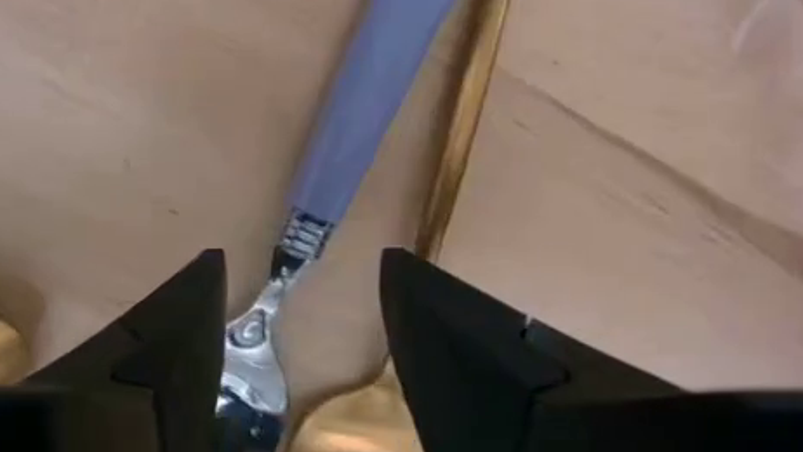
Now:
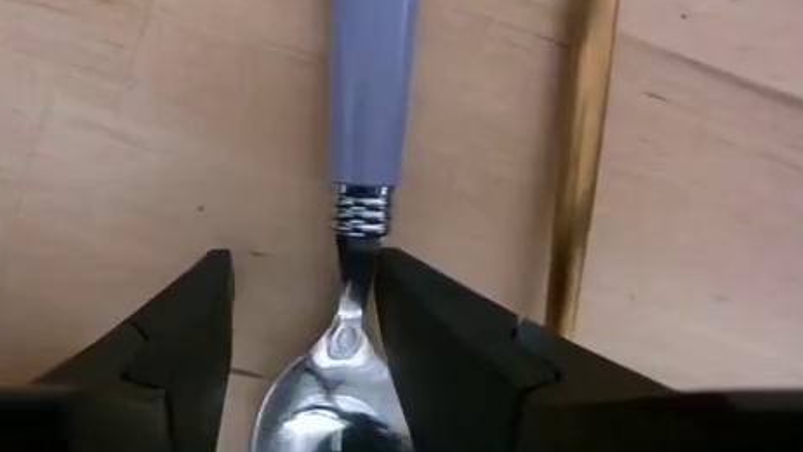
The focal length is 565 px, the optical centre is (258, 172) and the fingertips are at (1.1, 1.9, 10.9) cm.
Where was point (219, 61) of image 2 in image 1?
[162, 38]
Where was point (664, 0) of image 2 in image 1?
[539, 47]
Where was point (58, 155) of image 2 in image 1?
[7, 100]
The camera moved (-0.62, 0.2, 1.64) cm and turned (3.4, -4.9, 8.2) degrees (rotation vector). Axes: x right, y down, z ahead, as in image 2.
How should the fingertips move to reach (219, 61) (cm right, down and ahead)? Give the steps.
Match in image 1: (162, 38)
Lens distortion: small
With the camera's turn undone = (162, 38) rotated by (-3.4, 4.9, -8.2) degrees = (197, 85)
Disparity in y = 85 − 61 = 24 px
Pixels from centre = 85 − 172 = -87 px
Depth = (focal length × move down − pixels from centre × move ahead) ÷ disparity = (565 × 0.2 − (-87) × 1.64) ÷ 24 = (113 − (-142.68)) ÷ 24 = 255.68 ÷ 24 = 10.7 cm
Right of the camera = (x − centre x) × depth ÷ focal length = (219 − 258) × 10.7 ÷ 565 = -0.7 cm
Down from the camera = (y − centre y) × depth ÷ focal length = (61 − 172) × 10.7 ÷ 565 = -2.1 cm
Offset = (right, down, depth) − fingertips = (-0.7, -2.1, 10.7) − (1.1, 1.9, 10.9) = (-1.8, -4.0, -0.2) cm
Would the fingertips close on that exact spot? no
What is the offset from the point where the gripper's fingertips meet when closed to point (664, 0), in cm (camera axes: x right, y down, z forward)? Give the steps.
Match in image 1: (539, 47)
Lens distortion: small
With the camera's turn undone = (539, 47) rotated by (-3.4, 4.9, -8.2) degrees = (578, 33)
Disparity in x = 578 − 664 = -86 px
Pixels from centre = 578 − 258 = 320 px
Depth = (focal length × move right − pixels from centre × move ahead) ÷ disparity = (565 × (-0.62) − 320 × 1.64) ÷ (-86) = (-350.3 − 524.8) ÷ (-86) = -875.1 ÷ (-86) = 10.2 cm
Right of the camera = (x − centre x) × depth ÷ focal length = (664 − 258) × 10.2 ÷ 565 = 7.3 cm
Down from the camera = (y − centre y) × depth ÷ focal length = (0 − 172) × 10.2 ÷ 565 = -3.1 cm
Offset = (right, down, depth) − fingertips = (7.3, -3.1, 10.2) − (1.1, 1.9, 10.9) = (6.2, -5.0, -0.7) cm
Would the fingertips close on that exact spot? no
